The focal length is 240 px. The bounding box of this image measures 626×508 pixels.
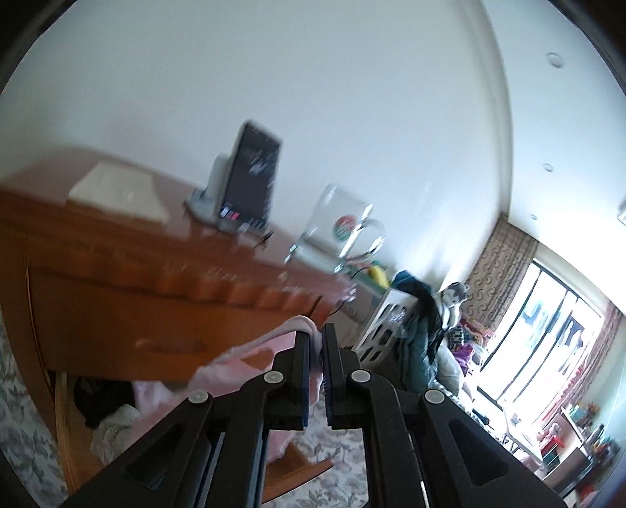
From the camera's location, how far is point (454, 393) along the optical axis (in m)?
1.271

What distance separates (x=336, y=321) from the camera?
917mm

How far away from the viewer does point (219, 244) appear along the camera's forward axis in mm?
223

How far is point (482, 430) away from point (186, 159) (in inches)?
24.14

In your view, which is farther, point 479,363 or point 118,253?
point 479,363

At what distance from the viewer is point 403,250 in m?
1.299

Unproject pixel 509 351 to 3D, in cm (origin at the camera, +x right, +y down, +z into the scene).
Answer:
(311.8, 130.6, 265.6)

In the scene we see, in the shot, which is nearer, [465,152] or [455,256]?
[465,152]

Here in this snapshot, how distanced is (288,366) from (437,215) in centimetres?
155.2

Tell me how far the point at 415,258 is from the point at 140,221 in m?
1.544

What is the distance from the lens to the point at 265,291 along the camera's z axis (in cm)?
29.7

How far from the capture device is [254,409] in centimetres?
6.4

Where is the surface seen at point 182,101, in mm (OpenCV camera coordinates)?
(-283, -367, 374)

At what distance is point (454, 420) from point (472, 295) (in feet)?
13.006

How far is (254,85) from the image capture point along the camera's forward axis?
448mm

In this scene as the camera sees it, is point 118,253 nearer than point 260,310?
Yes

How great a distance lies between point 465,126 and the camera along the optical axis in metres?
1.069

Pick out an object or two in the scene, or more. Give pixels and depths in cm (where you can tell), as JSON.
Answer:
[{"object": "glass mug", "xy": [344, 227]}, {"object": "pulled-out wooden drawer", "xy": [64, 429]}, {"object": "stand", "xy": [216, 177], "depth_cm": 26.9}]
